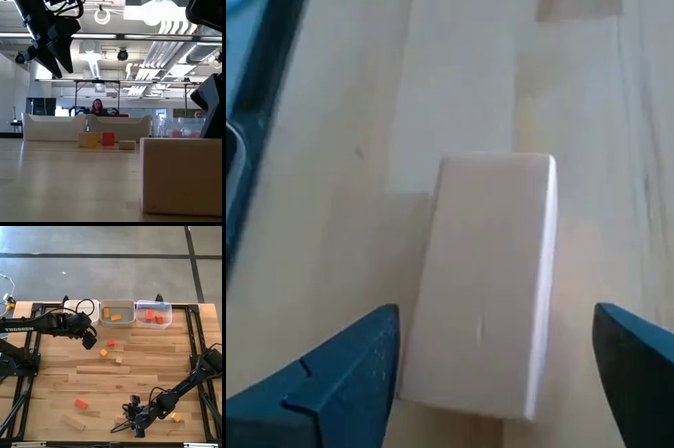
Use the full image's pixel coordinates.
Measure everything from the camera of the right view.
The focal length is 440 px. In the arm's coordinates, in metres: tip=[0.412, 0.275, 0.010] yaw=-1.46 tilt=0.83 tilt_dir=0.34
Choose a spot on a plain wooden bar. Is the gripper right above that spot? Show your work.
Plain wooden bar: pixel (484, 278)
Going straight down, the gripper lands at: (502, 321)
Error right in the image ~ -0.001 m
Error up in the image ~ 0.006 m
Image right, in the arm's axes = (cos(yaw), sin(yaw)) = (cos(-1.46), sin(-1.46)) = (0.111, -0.994)
Image up, in the arm's axes = (-sin(yaw), cos(yaw)) = (0.994, 0.111)
Move = error right * image right + error up * image up = -0.001 * (0.111, -0.994) + 0.006 * (0.994, 0.111) = (0.006, 0.002) m
New position = tip + move = (0.412, 0.275) + (0.006, 0.002) = (0.418, 0.277) m
Length of the move = sqrt(0.006**2 + 0.002**2) = 0.006 m
Lined up (within 0.02 m)? 0.006 < 0.02, so yes
